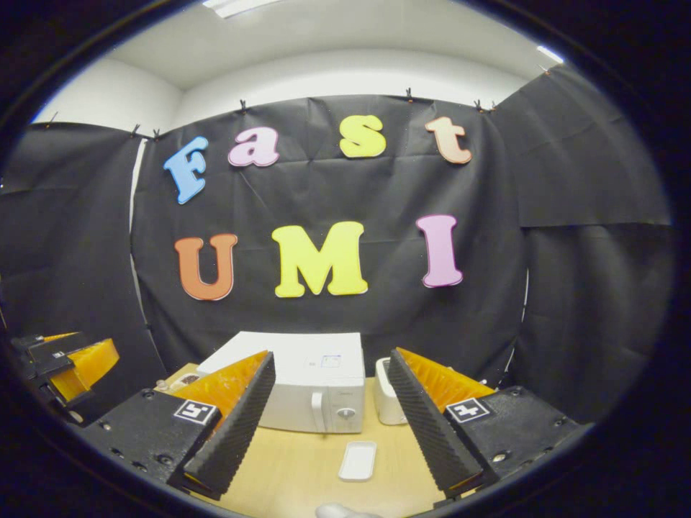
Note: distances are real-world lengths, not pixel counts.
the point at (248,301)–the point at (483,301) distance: 1.01 m
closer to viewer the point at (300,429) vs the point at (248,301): the point at (300,429)
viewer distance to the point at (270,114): 0.84 m
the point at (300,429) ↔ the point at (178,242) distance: 0.99 m
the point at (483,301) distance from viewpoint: 0.87 m
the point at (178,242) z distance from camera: 0.86 m
